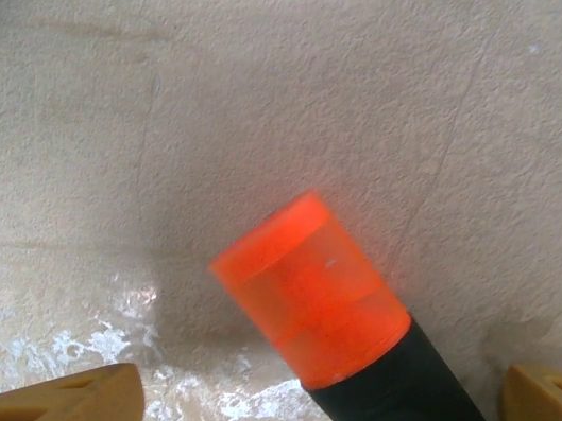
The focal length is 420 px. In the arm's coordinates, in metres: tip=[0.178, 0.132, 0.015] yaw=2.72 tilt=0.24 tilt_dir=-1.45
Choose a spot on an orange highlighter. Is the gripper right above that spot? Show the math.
Orange highlighter: pixel (310, 300)
Spot straight below the gripper: (327, 392)
Offset right in the picture: about -0.002 m
Offset up in the picture: about 0.027 m
Picture right, in the arm's axes = (cos(yaw), sin(yaw)) = (cos(2.72), sin(2.72)) = (-0.912, 0.409)
Picture up, in the arm's axes = (-sin(yaw), cos(yaw)) = (-0.409, -0.912)
Move = offset right * picture right + offset up * picture up = -0.002 * (-0.912, 0.409) + 0.027 * (-0.409, -0.912) = (-0.009, -0.025) m
Target = tip + move = (0.178, 0.132) + (-0.009, -0.025) = (0.169, 0.107) m
Distance to move = sqrt((-0.009)^2 + (-0.025)^2) = 0.027 m
Lined up (within 0.02 m)? 0.027 >= 0.02, so no
